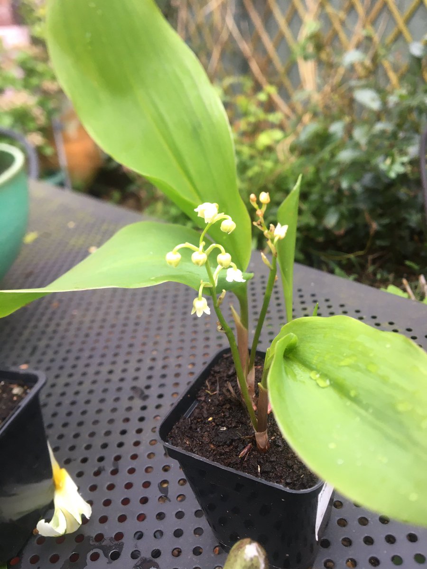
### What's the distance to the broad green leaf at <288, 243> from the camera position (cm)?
Maybe 30.6cm.

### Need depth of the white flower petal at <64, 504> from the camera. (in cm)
It's roughly 32.4cm from the lens.

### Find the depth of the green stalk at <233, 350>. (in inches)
Looks like 11.0in.

